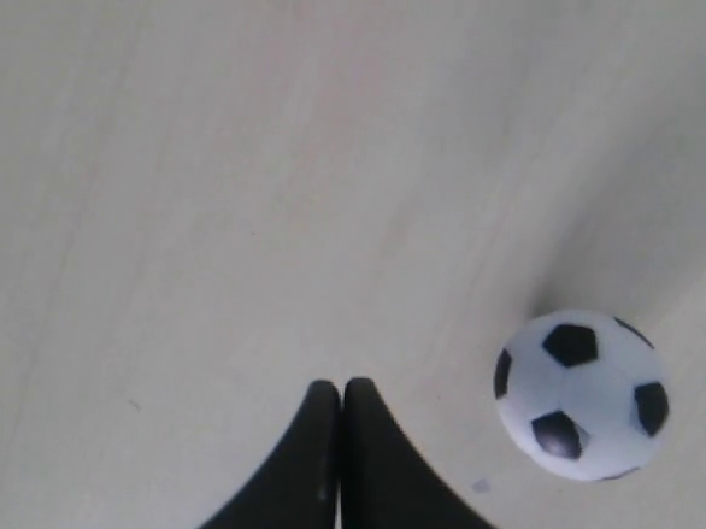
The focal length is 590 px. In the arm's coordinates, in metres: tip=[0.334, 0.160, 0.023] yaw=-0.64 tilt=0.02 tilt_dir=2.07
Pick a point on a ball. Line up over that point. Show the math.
Ball: at (580, 376)
Where the gripper would land: (344, 347)
Error right in the picture ≈ 0.047 m
Error up in the picture ≈ 0.011 m, ignoring height (the point only appears below the landing spot because of the viewpoint)
Picture right, in the arm's axes = (cos(yaw), sin(yaw)) = (cos(-0.64), sin(-0.64)) = (0.802, -0.597)
Picture up, in the arm's axes = (-sin(yaw), cos(yaw)) = (0.597, 0.802)
Move = error right * picture right + error up * picture up = 0.047 * (0.802, -0.597) + 0.011 * (0.597, 0.802) = (0.044, -0.019) m
Goal = tip + move = (0.334, 0.160) + (0.044, -0.019) = (0.378, 0.141) m
Length of the move = sqrt(0.044^2 + (-0.019)^2) = 0.048 m
Lined up before moving (within 0.02 m)? 0.048 >= 0.02, so no
